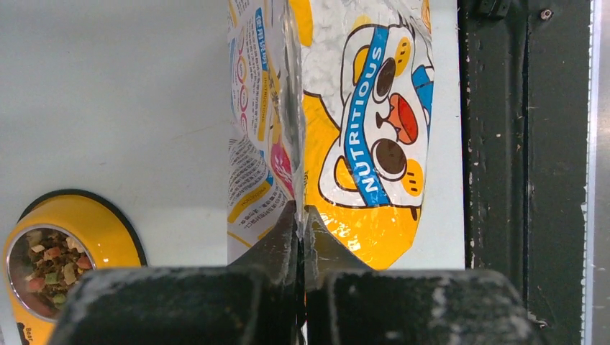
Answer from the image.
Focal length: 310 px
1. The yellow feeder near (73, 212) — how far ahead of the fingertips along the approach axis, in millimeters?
About 139 millimeters.
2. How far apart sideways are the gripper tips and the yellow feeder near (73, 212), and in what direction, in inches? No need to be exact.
About 12 inches to the left.
